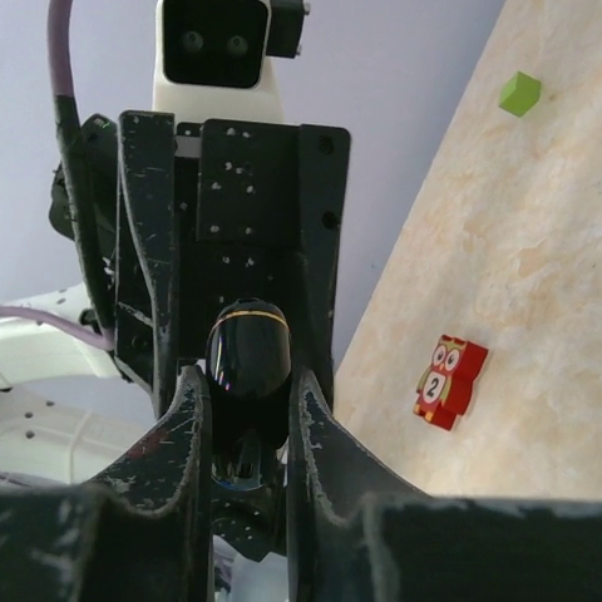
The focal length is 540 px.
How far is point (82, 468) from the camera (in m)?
0.448
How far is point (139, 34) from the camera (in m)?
0.693
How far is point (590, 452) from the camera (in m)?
0.281
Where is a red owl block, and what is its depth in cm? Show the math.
Pixel: (445, 383)
Edges: (431, 423), (465, 341)
Apparent size = sqrt((465 - 431)^2 + (423 - 341)^2) = 89 px
Actual size ≈ 6.8 cm
Depth = focal length * actual size / apparent size = 540 * 6.8 / 89 = 41.3 cm
